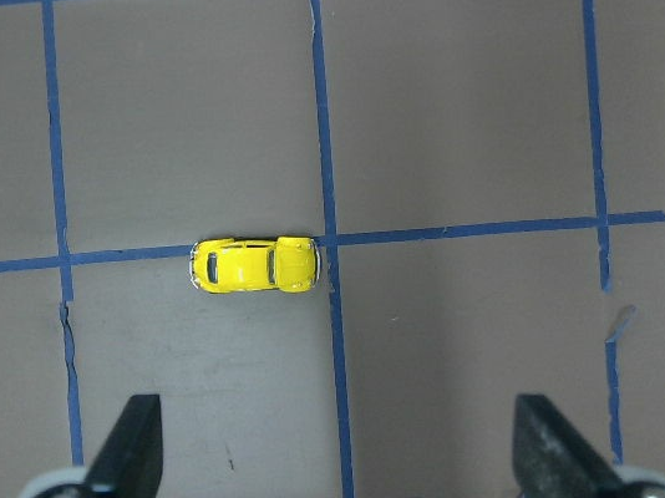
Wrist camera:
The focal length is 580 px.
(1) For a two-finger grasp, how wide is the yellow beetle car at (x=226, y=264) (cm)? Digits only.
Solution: 4.1
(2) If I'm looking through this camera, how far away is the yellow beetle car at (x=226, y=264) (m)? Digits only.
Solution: 0.477
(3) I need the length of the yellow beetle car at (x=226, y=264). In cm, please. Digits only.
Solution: 11.3
